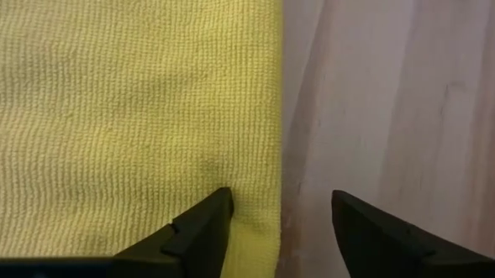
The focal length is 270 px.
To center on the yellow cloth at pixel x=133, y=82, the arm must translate left.
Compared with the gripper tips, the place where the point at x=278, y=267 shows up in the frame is lower.
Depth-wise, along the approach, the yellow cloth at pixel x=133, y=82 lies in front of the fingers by 1.6 centimetres.
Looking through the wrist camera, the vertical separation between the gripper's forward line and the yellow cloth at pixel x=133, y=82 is 4.5 centimetres up.
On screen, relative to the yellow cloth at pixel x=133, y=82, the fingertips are lower.
